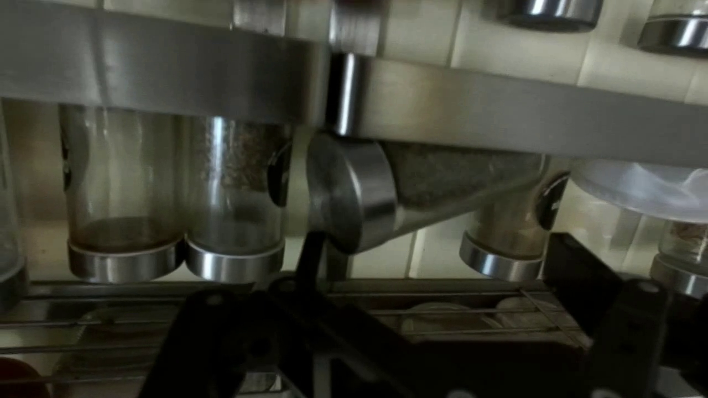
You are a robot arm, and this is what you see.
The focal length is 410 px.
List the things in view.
Clear jars, metal rails, wire rack, tiled wall, black gripper
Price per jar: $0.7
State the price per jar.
$0.7
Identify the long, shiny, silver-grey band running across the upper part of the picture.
It is the metal rail of a rack holding jars.
Tell me the distance between the camera and point (415,225). Report lengths in inches. Just the number.
6.1
Between point (293,226) and point (33,208), how far is it in inches? Just the number.
4.8
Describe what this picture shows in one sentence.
A dark gripper is reaching toward a wall-mounted metal rack of clear jars with silver lids, one of which is tipped on its side.
